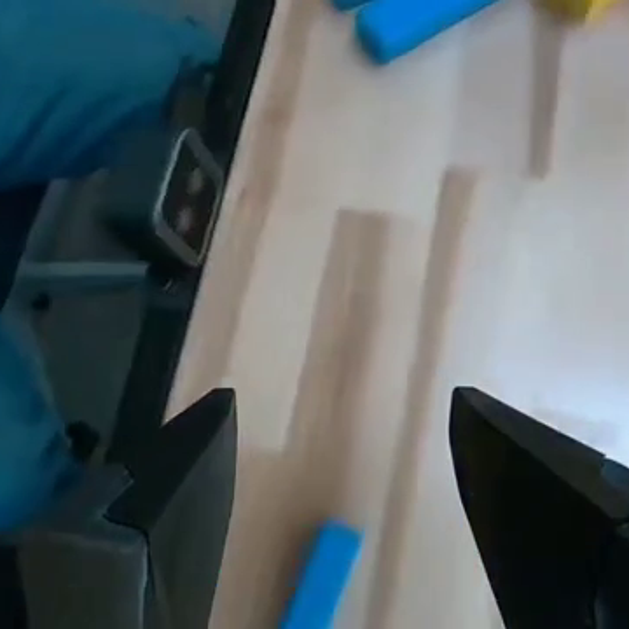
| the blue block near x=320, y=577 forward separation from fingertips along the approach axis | 0.05 m |
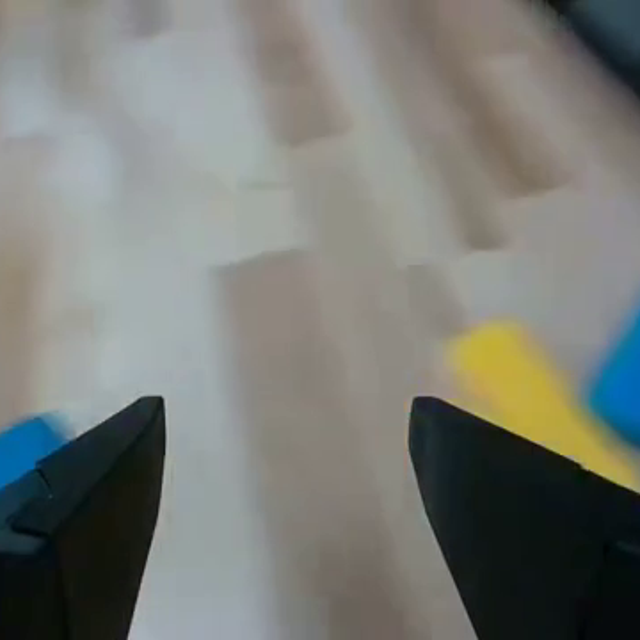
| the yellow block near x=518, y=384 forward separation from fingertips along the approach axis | 0.09 m |
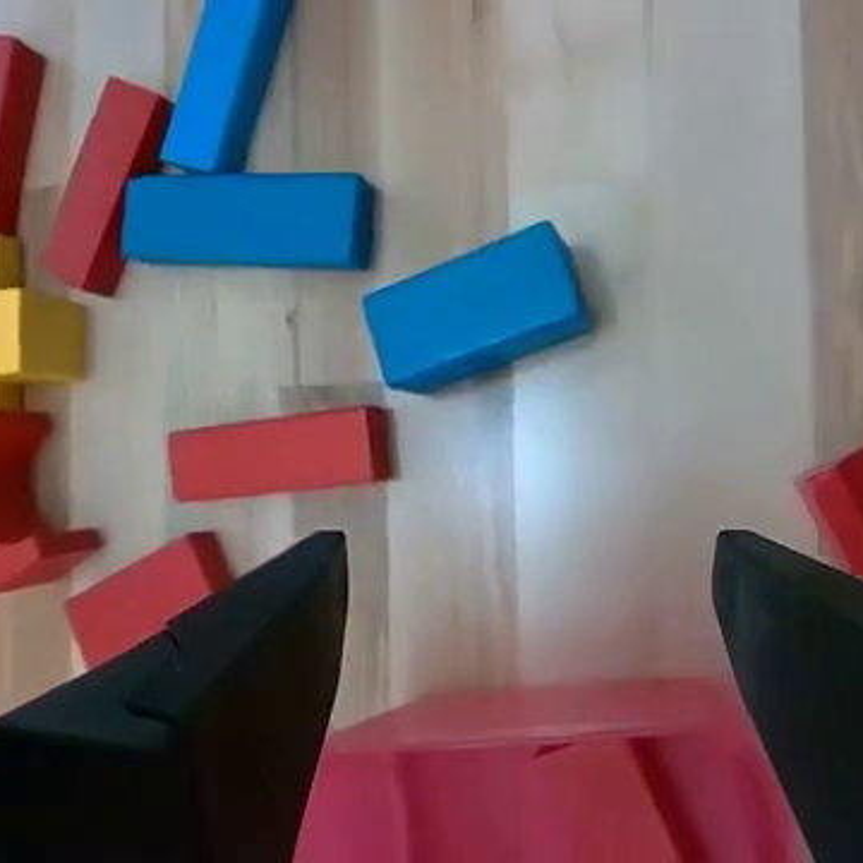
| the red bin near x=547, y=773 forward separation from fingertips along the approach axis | 0.08 m |
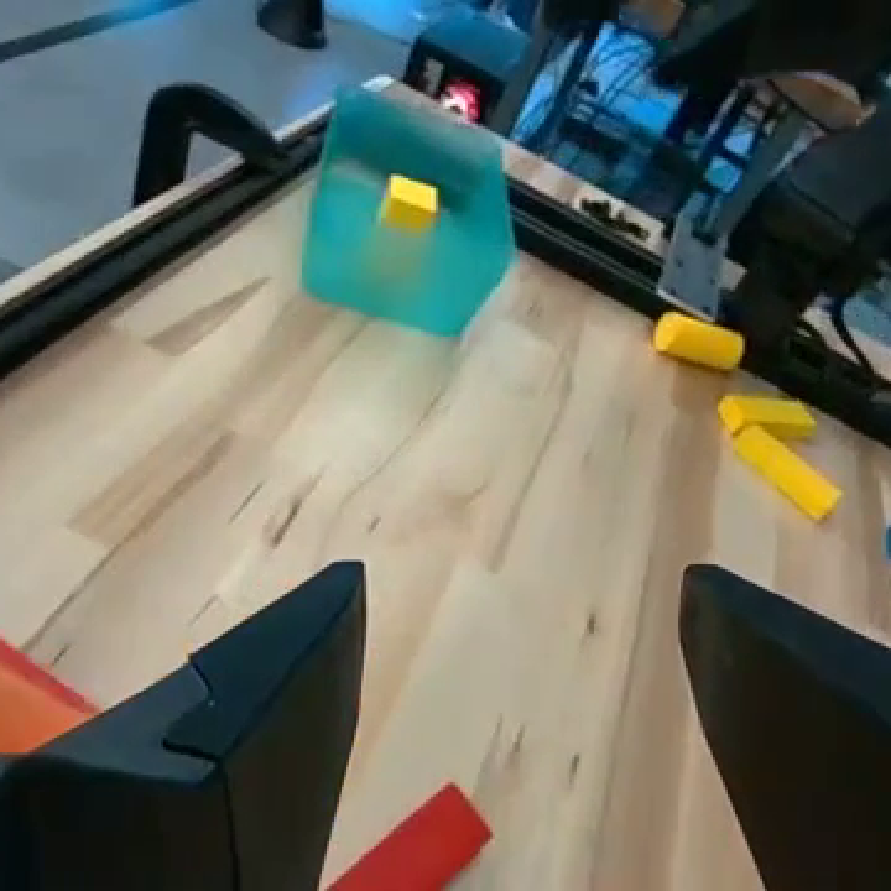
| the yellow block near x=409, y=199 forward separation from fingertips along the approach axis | 0.42 m |
